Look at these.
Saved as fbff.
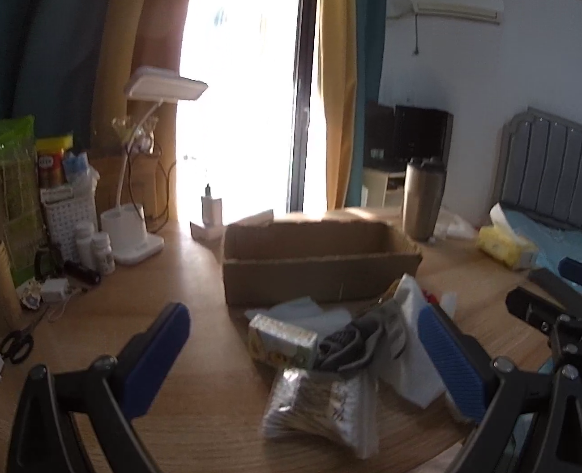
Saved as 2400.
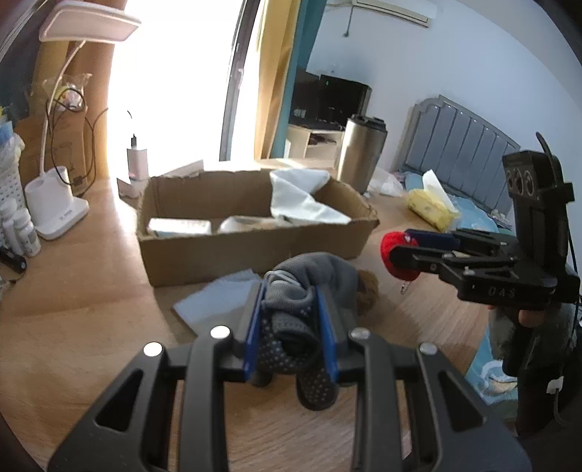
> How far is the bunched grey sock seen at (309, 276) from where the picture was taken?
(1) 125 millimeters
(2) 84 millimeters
1
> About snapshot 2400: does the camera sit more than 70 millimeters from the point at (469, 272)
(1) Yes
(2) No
1
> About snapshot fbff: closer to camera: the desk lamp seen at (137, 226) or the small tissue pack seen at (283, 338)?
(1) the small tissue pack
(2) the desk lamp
1
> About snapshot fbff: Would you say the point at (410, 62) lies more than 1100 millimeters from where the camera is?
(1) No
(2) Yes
2
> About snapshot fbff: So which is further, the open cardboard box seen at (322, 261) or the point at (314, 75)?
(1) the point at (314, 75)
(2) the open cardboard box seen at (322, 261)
1
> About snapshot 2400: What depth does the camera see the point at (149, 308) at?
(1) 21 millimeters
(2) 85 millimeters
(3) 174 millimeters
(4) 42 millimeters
3
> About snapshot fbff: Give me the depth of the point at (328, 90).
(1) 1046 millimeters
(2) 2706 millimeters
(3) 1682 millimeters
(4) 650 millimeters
1
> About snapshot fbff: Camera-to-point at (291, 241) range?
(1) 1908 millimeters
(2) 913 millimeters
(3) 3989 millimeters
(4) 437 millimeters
4
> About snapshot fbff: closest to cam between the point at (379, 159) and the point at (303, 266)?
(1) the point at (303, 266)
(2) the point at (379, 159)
1
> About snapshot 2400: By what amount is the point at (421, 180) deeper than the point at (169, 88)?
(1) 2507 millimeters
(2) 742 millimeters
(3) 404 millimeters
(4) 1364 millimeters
2
